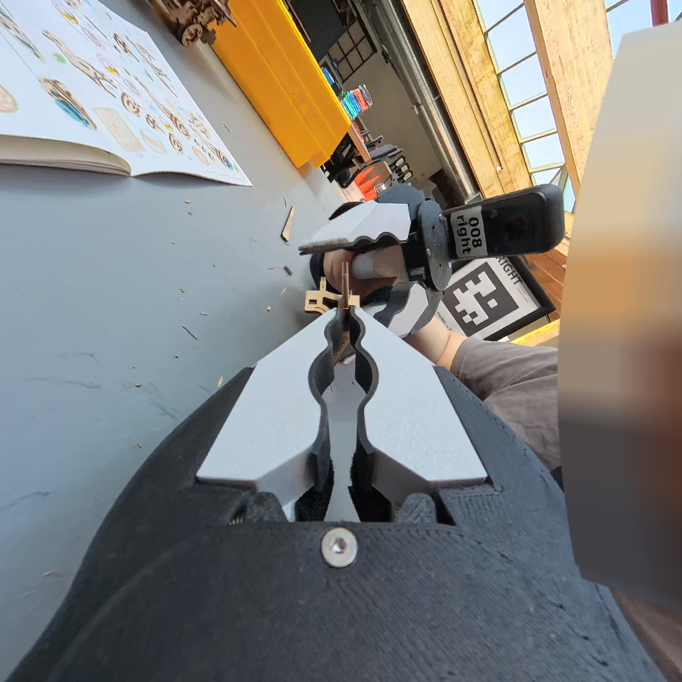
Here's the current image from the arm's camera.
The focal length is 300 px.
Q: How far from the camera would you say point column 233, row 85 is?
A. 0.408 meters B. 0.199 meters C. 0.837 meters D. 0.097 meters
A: A.
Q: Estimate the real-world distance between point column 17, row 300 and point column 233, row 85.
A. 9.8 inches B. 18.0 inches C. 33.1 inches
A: B.
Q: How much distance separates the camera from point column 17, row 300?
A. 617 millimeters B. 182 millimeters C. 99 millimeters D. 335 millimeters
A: C.
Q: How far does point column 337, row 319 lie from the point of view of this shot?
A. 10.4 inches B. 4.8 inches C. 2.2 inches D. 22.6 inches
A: B.
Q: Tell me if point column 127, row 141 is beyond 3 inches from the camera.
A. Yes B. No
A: A.
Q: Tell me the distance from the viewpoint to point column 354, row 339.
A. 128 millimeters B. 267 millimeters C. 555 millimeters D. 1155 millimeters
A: A.
